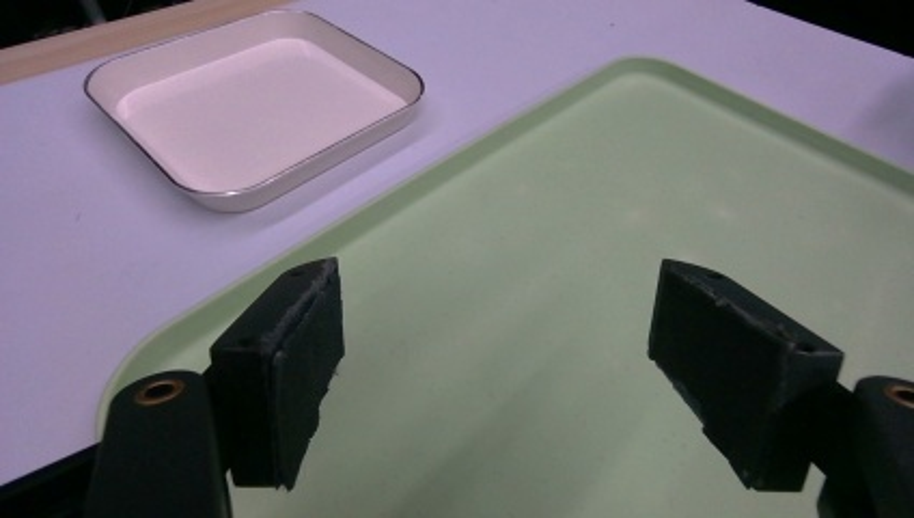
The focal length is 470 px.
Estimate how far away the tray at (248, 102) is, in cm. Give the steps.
Real size ≈ 15.8 cm
Opposite edges: (140, 147), (399, 64)
Size in the image = √((399 − 140)² + (147 − 64)²) = 272 px
Distance from the camera = focal length × real size / size in the image = 470 × 15.8 / 272 = 27.3 cm
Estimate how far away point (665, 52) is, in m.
0.373
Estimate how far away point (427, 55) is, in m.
0.345
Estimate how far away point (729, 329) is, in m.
0.077
